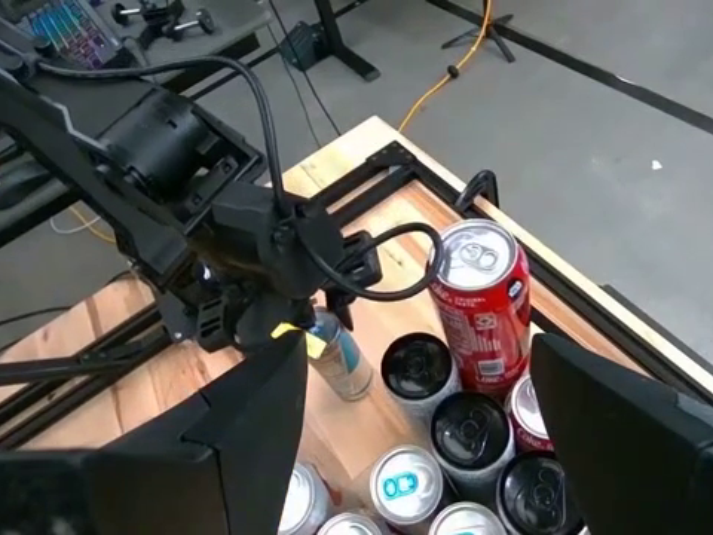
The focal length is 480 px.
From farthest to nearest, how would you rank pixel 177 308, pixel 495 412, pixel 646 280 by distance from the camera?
pixel 646 280
pixel 177 308
pixel 495 412

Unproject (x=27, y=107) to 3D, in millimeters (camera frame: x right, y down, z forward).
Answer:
(-234, -114, 354)

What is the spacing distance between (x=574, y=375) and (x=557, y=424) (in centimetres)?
1.3

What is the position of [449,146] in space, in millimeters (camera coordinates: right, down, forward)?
(399, -516, 2029)

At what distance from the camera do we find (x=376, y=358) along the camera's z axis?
1.946 feet

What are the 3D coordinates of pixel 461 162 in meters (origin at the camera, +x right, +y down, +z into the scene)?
(0.434, -0.431, 1.956)

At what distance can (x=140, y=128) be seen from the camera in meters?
0.315

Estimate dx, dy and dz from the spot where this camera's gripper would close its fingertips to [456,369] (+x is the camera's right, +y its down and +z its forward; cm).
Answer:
(5.7, 5.6, 24.1)

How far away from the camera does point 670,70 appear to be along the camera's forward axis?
6.369 ft

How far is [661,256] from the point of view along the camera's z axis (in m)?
1.472

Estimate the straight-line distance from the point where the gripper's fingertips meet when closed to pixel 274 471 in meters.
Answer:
0.045

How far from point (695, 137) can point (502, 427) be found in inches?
75.25

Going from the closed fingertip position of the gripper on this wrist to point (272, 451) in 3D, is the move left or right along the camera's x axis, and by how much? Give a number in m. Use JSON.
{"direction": "left", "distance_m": 0.031}

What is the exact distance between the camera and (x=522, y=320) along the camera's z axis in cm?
30.9

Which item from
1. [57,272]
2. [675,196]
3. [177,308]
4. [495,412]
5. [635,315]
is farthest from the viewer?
[57,272]

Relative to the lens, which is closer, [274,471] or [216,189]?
[274,471]

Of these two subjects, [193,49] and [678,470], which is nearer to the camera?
[678,470]

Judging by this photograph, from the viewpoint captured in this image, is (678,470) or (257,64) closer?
(678,470)

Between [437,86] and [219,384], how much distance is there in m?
2.426

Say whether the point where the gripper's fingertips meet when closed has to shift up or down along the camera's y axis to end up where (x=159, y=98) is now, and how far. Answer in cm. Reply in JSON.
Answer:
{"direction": "up", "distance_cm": 13.1}

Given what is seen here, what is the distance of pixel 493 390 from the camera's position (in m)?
0.368

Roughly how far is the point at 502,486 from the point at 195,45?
3.010 feet

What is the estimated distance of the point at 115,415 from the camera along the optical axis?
653 mm

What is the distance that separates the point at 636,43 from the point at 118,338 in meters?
2.403

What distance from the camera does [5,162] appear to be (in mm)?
1000

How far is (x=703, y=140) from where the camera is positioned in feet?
5.527

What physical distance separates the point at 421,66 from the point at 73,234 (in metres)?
1.879
